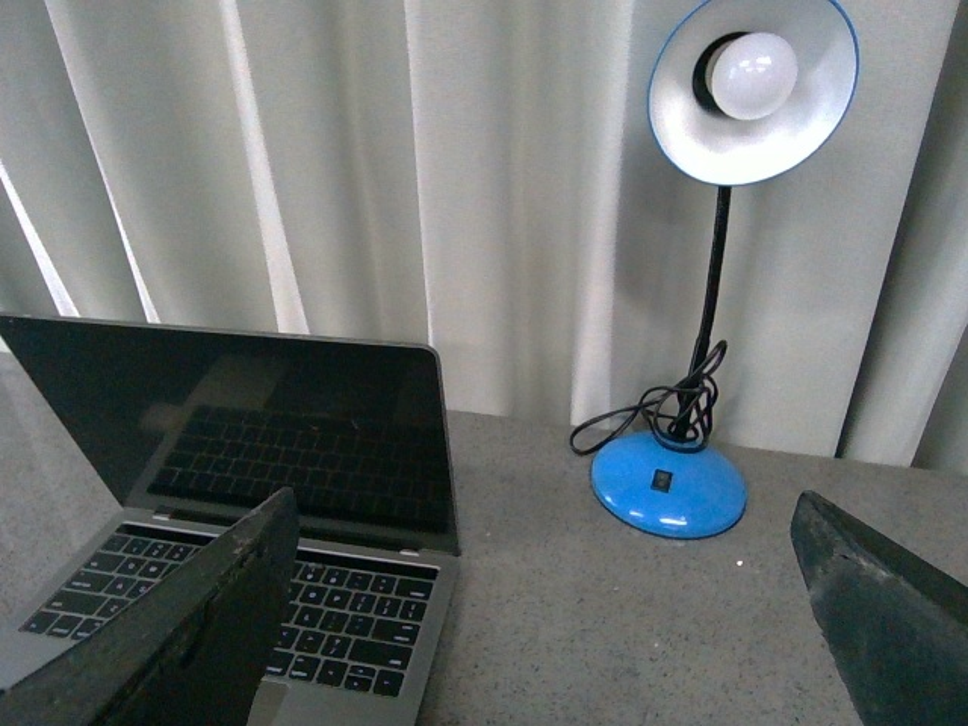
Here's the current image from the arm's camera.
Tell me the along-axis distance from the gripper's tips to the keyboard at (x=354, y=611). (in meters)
I'd say 0.211 m.
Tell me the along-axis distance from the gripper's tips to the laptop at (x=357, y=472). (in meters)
I'd say 0.262 m.
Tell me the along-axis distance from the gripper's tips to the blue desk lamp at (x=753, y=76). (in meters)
I'd say 0.322 m.
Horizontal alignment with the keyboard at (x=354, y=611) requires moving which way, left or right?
Left, as far as I can tell.
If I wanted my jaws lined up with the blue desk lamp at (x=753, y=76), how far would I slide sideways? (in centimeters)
Close to 15.2 cm to the right.
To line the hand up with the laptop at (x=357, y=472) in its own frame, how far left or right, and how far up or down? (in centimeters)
You'd move 10.0 cm to the left and 21.1 cm down.
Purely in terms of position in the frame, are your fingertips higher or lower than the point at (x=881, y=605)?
In the frame, the fingertips appear higher than the point at (x=881, y=605).
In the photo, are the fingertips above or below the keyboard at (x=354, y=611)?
The fingertips appear above the keyboard at (x=354, y=611) in the photo.
